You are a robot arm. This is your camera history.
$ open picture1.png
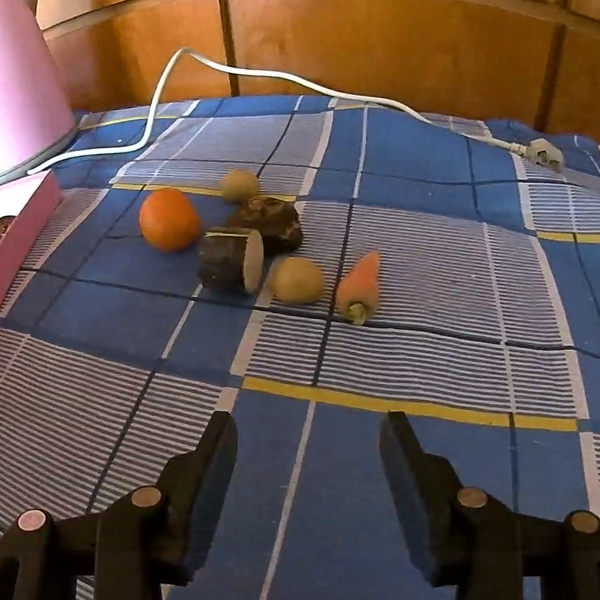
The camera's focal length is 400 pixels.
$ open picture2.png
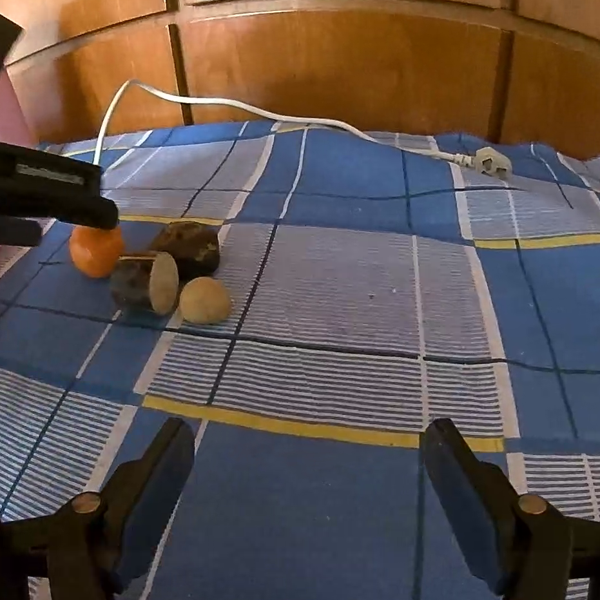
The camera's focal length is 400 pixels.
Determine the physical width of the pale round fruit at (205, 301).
2.7 cm
